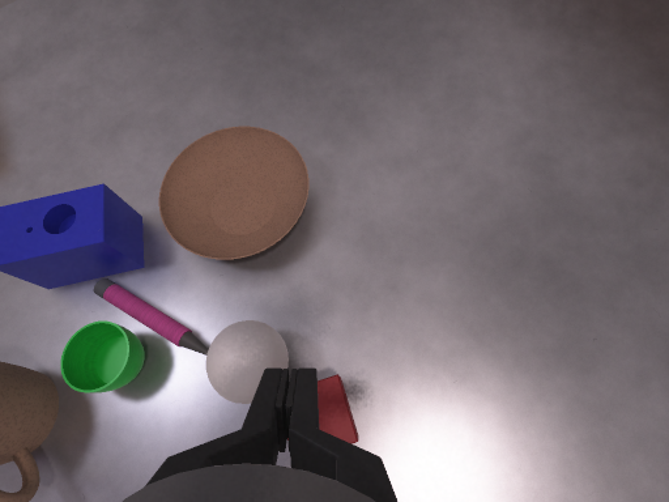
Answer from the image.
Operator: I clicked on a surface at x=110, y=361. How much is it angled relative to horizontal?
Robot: 0 degrees.
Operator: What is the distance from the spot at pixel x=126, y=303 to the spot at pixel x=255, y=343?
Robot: 0.14m.
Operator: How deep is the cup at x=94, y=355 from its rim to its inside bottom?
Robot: 0.03m.
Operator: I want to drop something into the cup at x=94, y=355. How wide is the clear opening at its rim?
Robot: 0.05m.
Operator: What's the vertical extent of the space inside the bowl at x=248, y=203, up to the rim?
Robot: 0.03m.
